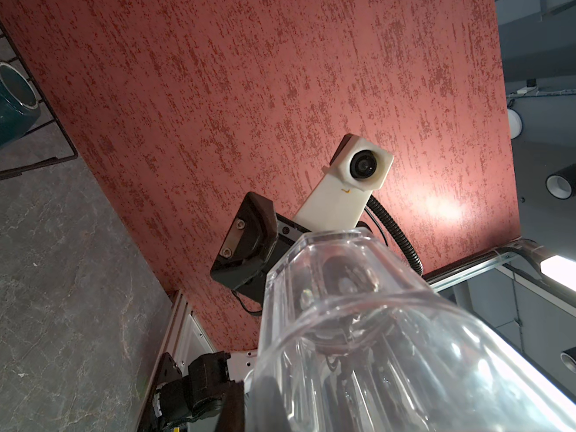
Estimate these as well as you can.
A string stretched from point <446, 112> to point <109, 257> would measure 819 mm.
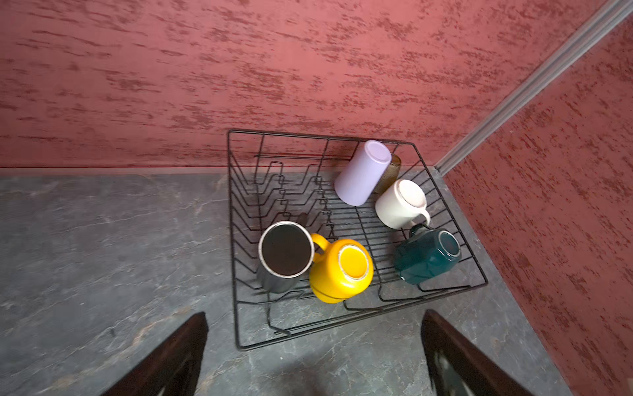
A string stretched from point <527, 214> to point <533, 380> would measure 356 mm.
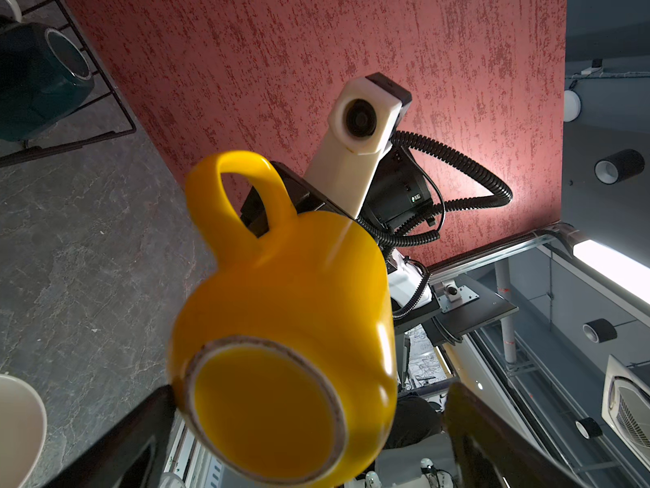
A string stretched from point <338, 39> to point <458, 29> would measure 262 mm.
